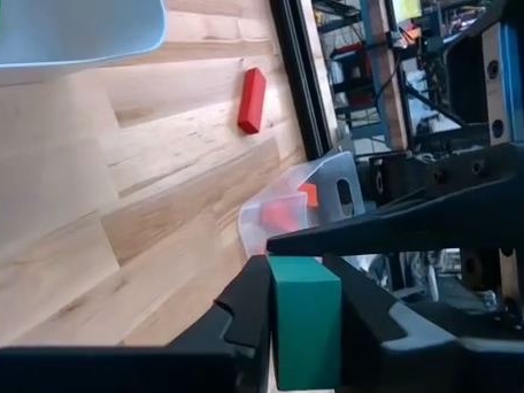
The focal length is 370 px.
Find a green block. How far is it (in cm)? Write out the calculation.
Location: (308, 286)
Edges: (277, 324), (340, 320)
Span in pixels = √((340 - 277)² + (324 - 320)²) = 63 px
Physical span ≈ 1.4 cm
Depth = focal length × physical span / span in pixels = 370 × 1.4 / 63 = 8.2 cm
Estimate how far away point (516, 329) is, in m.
0.132
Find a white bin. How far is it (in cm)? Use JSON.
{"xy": [62, 36], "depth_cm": 22.5}
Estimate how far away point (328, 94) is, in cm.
68.7
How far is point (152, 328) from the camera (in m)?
0.279
